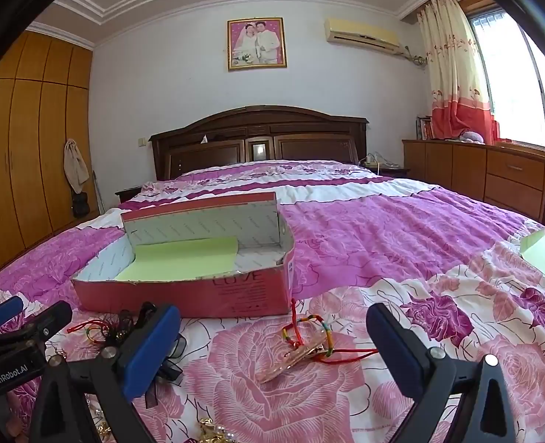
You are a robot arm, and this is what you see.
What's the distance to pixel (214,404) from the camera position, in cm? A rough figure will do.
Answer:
11
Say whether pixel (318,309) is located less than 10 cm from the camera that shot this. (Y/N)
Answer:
N
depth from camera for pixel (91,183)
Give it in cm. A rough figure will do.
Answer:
184
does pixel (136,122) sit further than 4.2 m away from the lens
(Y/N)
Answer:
N
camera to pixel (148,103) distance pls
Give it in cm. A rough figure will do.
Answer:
176
